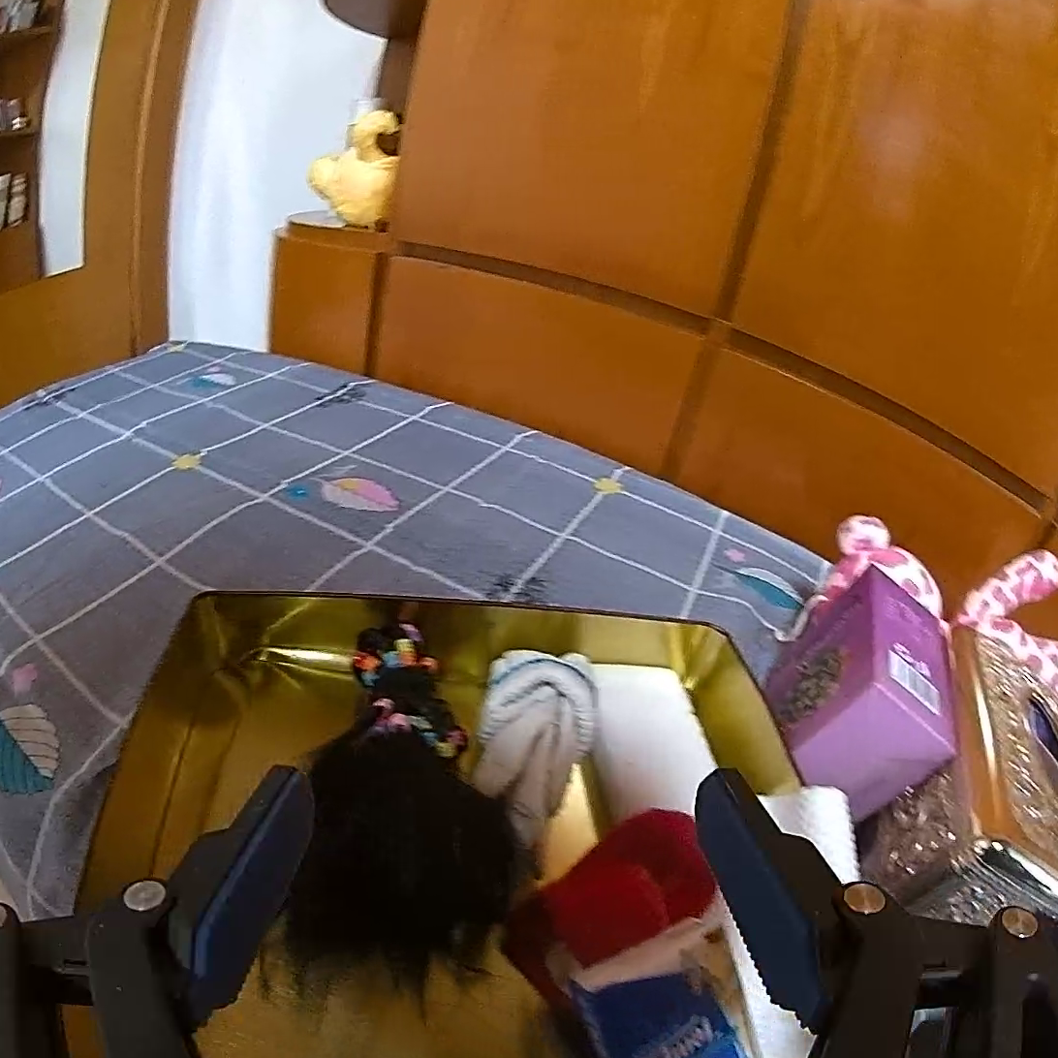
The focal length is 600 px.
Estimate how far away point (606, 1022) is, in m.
0.150
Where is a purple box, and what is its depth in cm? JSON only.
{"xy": [859, 694], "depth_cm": 21.7}
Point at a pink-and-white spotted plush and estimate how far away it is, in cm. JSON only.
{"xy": [979, 610], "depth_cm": 30.1}
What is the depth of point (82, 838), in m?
0.202
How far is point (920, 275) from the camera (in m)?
0.356
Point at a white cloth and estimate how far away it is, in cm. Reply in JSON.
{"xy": [537, 715], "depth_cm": 24.7}
